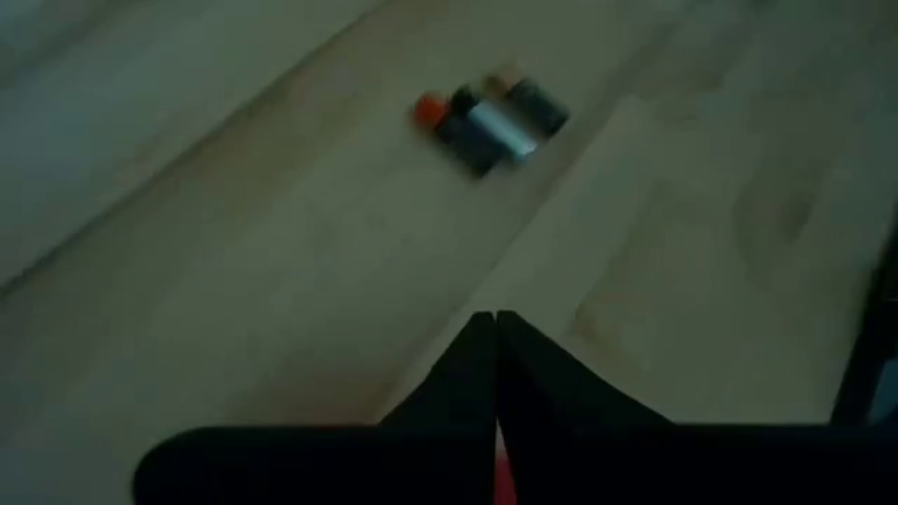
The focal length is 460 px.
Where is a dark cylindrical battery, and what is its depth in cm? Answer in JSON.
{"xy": [459, 133], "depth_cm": 22.5}
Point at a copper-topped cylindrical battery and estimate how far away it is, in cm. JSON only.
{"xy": [510, 83], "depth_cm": 25.5}
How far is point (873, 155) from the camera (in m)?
0.33
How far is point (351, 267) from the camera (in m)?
0.20
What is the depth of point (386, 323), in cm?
19.8
